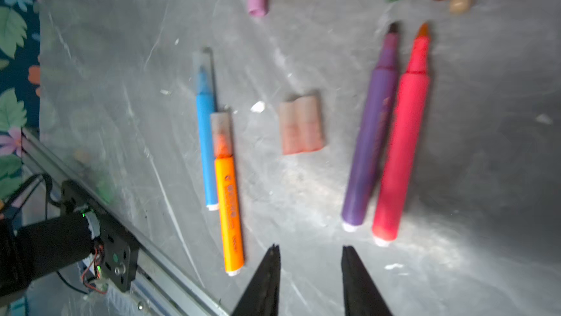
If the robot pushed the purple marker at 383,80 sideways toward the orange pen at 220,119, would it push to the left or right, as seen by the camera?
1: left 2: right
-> 1
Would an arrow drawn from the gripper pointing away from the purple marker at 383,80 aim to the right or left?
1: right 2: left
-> 2
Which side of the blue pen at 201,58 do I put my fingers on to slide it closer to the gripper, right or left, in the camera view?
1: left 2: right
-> 1
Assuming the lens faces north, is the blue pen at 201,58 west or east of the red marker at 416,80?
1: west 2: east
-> 1
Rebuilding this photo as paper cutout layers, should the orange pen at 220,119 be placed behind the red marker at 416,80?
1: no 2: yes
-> 2
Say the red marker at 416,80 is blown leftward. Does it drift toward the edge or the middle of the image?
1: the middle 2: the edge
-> 1
